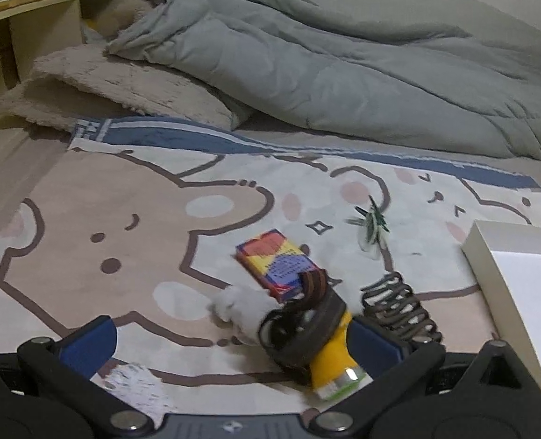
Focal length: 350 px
Operator: What distance separates the beige pillow at [119, 88] from the bear-print blanket at [119, 225]? Answer in a sentence.
Robot: I'd say 11.3 in.
Operator: Is point [513, 184] nearer the camera than the white fluffy ball at [236, 308], or is it the reverse? Answer in a sentence.
Robot: The white fluffy ball at [236, 308] is the nearer one.
Operator: What's nearer the camera in this picture, the colourful small box at [274, 264] or the yellow tube at [333, 368]? Tell me briefly.
Robot: Going with the yellow tube.
